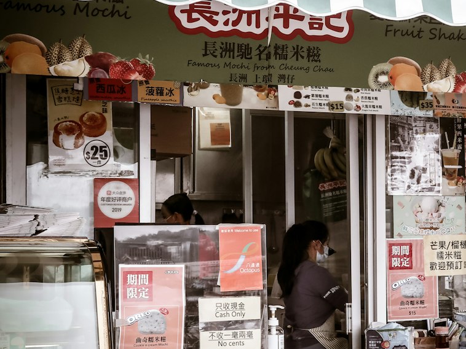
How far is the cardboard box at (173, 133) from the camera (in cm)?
566.0
